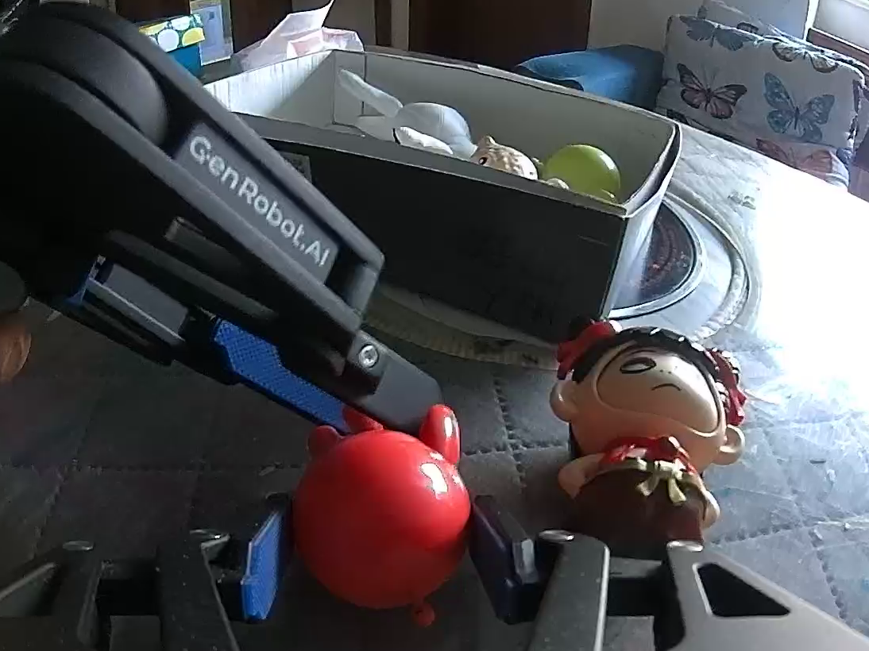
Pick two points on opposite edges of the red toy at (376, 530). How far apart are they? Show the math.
True span ≈ 4.0 cm
Edges: (358, 605), (402, 432)
Span in pixels = √((402 − 358)² + (605 − 432)²) = 179 px
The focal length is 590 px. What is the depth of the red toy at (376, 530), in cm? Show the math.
Depth = focal length × true span / span in pixels = 590 × 4.0 / 179 = 13.2 cm
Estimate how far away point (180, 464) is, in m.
0.205
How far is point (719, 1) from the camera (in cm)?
135.0
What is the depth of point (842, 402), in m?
0.225
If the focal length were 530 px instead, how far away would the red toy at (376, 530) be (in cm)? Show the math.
Depth = focal length × true span / span in pixels = 530 × 4.0 / 179 = 11.8 cm
